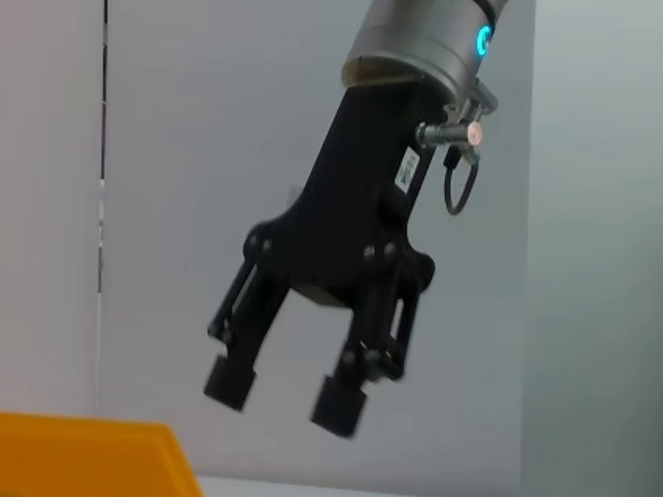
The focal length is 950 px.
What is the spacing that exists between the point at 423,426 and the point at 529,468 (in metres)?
1.833

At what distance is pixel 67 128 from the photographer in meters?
0.850

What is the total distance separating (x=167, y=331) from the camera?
899 mm

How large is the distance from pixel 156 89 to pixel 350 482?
40.4 cm

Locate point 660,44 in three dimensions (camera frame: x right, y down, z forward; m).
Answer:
(0.857, -0.533, 2.467)

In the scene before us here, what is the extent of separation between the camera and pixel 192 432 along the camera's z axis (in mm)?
897

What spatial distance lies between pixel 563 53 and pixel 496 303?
1.842 m

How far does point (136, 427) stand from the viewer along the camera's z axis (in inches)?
21.70

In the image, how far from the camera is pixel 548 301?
2.537 metres

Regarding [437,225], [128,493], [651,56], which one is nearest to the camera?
[128,493]

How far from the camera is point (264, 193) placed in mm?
873

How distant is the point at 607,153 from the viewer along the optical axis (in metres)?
2.489

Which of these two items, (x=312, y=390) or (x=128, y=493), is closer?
(x=128, y=493)

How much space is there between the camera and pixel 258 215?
34.44 inches

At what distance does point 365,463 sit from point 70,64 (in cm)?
44.3

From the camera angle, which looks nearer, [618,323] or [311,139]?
[311,139]

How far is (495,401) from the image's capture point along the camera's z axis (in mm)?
832

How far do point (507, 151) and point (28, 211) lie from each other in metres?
0.409

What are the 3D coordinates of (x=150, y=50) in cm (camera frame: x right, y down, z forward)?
(-16.9, -18.6, 89.3)

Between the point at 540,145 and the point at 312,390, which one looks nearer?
the point at 312,390

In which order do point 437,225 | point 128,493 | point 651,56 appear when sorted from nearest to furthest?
point 128,493, point 437,225, point 651,56

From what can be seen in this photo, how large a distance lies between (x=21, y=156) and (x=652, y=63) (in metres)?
2.048

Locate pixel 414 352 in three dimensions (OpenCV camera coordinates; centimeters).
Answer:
(7.4, 9.3, 84.6)
